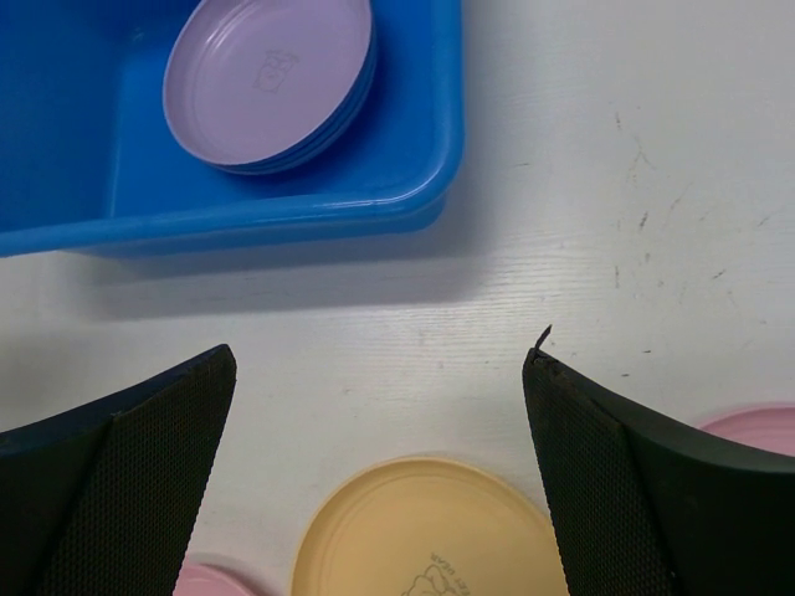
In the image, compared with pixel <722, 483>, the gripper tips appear higher.
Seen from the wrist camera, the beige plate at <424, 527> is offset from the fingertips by 0.025 m right.
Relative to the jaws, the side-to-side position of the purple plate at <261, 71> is 0.120 m left.
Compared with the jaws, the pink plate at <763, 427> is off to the right.
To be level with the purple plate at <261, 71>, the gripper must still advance 0.361 m.
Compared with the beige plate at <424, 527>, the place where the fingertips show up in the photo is higher.
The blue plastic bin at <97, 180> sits 0.450 m from the gripper's fingertips.
